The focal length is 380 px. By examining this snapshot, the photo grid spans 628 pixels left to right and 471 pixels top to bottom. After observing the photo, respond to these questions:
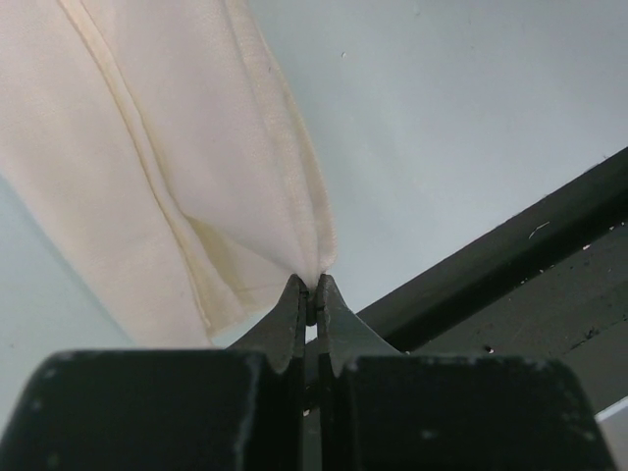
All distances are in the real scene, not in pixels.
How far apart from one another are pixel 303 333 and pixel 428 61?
190 mm

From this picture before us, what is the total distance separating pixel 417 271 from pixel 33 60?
9.62 inches

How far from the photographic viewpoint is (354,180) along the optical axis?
9.01 inches

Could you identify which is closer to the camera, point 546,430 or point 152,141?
point 546,430

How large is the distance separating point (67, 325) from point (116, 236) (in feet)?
0.218

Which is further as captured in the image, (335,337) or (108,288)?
(108,288)

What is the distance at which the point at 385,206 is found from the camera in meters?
0.234

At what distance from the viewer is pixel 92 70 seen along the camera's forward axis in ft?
0.664

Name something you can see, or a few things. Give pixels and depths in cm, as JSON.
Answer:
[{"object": "napkin", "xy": [178, 167], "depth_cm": 20.9}]

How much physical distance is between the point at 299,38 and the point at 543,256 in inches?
7.99

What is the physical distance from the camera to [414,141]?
0.746 feet

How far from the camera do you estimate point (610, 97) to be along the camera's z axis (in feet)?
0.761

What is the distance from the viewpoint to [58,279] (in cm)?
22.7

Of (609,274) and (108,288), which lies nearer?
(108,288)

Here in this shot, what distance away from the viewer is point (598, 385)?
26.8cm

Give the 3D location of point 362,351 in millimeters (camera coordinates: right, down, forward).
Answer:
(9, 23, 78)

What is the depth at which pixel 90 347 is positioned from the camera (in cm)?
23.6

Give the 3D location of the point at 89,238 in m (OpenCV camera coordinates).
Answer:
(-0.132, 0.000, 0.221)
